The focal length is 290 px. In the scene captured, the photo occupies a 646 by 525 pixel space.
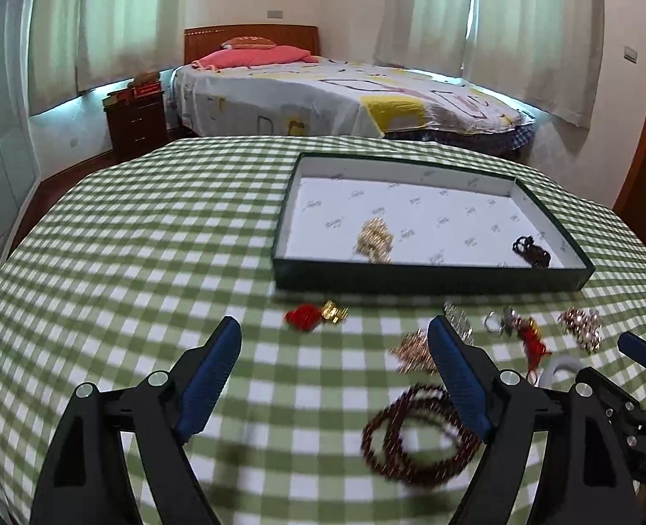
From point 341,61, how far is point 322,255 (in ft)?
8.64

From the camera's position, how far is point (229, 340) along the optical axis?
0.302ft

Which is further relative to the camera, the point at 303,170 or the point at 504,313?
the point at 303,170

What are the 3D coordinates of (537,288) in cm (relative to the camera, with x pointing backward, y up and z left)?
(-22.1, -2.8, -21.0)

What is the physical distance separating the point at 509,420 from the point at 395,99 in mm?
691

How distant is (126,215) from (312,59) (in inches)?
87.66

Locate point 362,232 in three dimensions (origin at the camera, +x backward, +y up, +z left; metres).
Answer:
(-0.256, 0.027, -0.036)

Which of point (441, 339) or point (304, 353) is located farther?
point (304, 353)

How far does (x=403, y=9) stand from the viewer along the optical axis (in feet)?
4.55

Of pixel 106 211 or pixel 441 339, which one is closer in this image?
pixel 441 339

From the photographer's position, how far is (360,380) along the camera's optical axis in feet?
0.55

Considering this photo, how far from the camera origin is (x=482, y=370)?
0.07m

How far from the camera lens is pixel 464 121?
779 mm

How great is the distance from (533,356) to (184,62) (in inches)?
100.11

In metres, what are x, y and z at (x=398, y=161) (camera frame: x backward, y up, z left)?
(-0.352, 0.133, -0.099)

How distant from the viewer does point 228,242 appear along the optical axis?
0.863 feet

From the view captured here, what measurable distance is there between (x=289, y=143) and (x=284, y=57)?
6.041 feet

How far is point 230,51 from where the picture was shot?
1.59 metres

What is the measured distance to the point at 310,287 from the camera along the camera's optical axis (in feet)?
0.70

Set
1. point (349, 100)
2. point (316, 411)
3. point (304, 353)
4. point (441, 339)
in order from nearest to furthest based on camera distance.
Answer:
1. point (441, 339)
2. point (316, 411)
3. point (304, 353)
4. point (349, 100)

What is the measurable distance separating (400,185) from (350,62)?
7.961 feet

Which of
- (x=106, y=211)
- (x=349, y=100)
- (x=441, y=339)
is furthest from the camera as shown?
(x=349, y=100)

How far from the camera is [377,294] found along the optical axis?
0.22 metres
